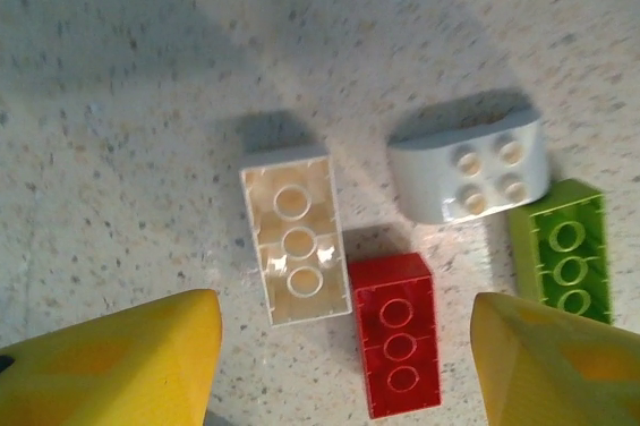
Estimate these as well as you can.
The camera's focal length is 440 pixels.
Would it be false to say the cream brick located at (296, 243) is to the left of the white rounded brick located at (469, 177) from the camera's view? no
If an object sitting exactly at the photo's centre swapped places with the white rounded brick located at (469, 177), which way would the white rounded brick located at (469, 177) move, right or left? left
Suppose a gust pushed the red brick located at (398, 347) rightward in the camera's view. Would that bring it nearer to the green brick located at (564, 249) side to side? yes
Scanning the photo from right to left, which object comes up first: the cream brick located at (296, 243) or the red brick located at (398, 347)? the red brick
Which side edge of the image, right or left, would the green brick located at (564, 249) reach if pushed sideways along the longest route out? left
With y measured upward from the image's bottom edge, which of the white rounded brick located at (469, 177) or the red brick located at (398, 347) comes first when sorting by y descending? the white rounded brick
